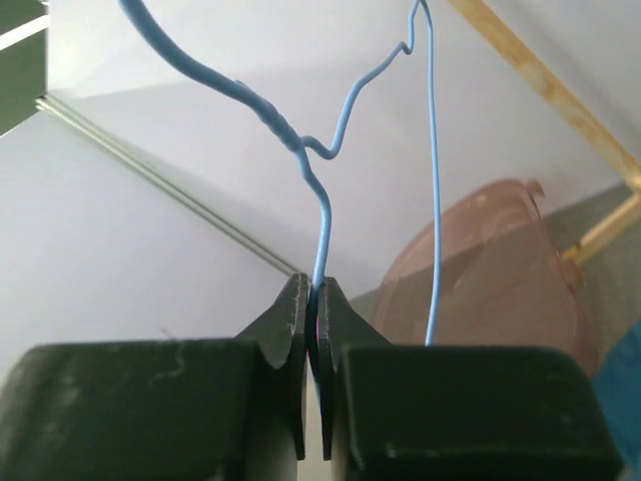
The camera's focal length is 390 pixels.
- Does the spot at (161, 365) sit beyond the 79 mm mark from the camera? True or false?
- false
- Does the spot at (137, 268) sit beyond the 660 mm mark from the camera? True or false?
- true
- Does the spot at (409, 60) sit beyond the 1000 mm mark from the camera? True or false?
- false
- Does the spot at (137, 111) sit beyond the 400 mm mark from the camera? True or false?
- true
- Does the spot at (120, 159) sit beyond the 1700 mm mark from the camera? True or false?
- false
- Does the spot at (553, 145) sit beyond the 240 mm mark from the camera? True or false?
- true
